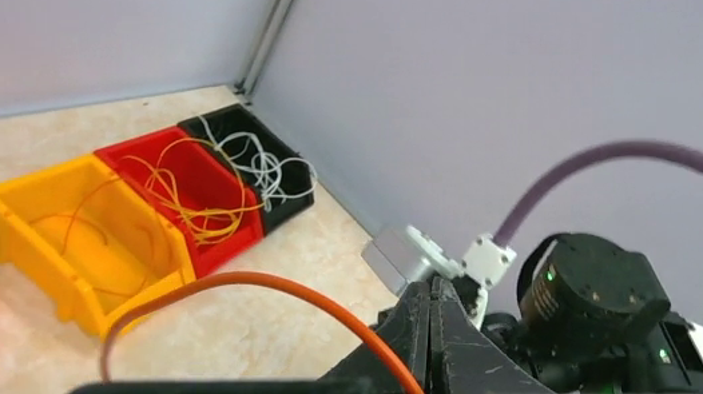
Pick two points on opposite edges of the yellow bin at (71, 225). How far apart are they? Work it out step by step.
Actual span ~ 13.0 cm
Opposite edges: (42, 288), (131, 190)
Span in pixels = sqrt((131 - 42)**2 + (288 - 190)**2) = 132 px
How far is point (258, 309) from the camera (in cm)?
66.2
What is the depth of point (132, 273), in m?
0.595
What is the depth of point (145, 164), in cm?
63.6
